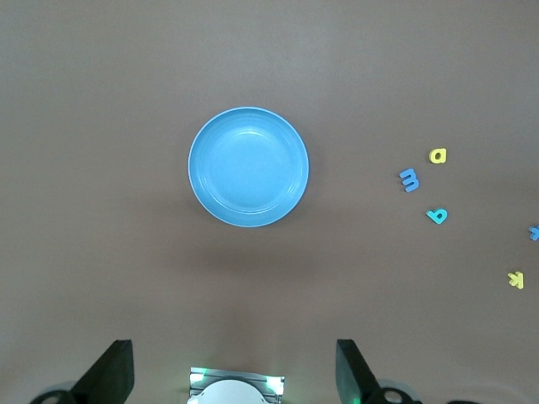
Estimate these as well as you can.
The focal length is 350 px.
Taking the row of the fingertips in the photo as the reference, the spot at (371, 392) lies below it.
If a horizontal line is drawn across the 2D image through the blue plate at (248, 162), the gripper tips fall below it.
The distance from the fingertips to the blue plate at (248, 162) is 44.4 centimetres.
